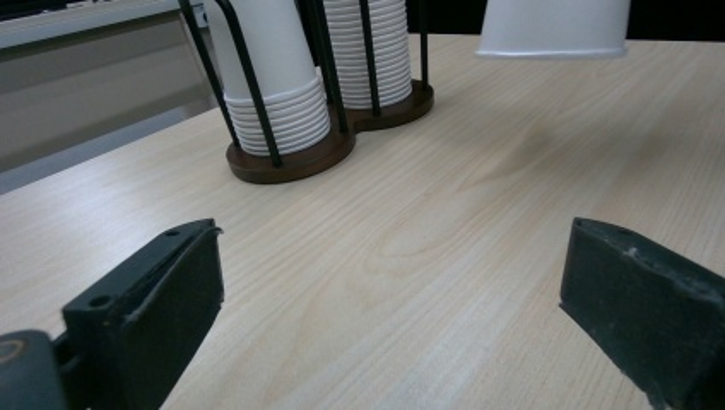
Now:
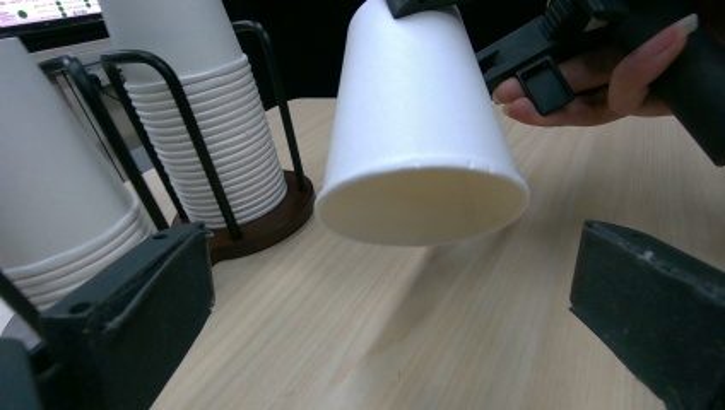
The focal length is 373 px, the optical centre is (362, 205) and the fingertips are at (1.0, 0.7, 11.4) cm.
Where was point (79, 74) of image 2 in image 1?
out of view
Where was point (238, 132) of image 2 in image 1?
[390, 31]
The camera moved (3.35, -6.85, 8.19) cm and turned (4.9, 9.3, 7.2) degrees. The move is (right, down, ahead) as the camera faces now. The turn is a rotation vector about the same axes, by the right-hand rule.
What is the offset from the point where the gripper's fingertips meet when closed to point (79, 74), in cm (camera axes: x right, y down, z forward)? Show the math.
In image 1: out of view, so can't triangulate
Estimated depth ≈ 15.9 cm
Right of the camera ≈ -12.2 cm
Down from the camera ≈ -5.7 cm
From the fingertips = (right, down, depth) - fingertips = (-12.2, -5.7, 15.9) - (1.0, 0.7, 11.4) = (-13.2, -6.4, 4.5) cm
Would the fingertips close on that exact spot? no
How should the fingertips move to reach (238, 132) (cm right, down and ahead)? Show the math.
In image 1: (390, 31)
Lens distortion: small
With the camera's turn undone = (390, 31) rotated by (-4.9, -9.3, -7.2) degrees = (310, 69)
Parallax in x = 310 - 238 = 72 px
Pixels from centre = 310 - 362 = -52 px
Depth = (focal length * move right - pixels from centre * move ahead) / parallax = (373 * 3.35 - (-52) * 8.19) / 72 = (1249.55 - (-425.88)) / 72 = 1675.43 / 72 = 23.3 cm
Right of the camera = (x - centre x) * depth / focal length = (238 - 362) * 23.3 / 373 = -7.7 cm
Down from the camera = (y - centre y) * depth / focal length = (132 - 205) * 23.3 / 373 = -4.6 cm
From the fingertips = (right, down, depth) - fingertips = (-7.7, -4.6, 23.3) - (1.0, 0.7, 11.4) = (-8.7, -5.3, 11.9) cm
Would the fingertips close on that exact spot? no
